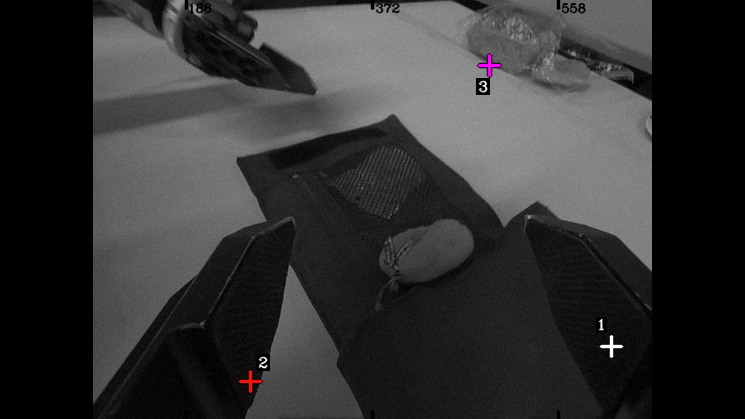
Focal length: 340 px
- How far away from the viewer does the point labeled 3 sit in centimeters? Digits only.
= 55.2
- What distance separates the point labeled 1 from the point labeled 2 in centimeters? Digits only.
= 7.2
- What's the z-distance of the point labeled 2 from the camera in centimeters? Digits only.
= 6.9
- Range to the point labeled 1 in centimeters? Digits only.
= 6.5
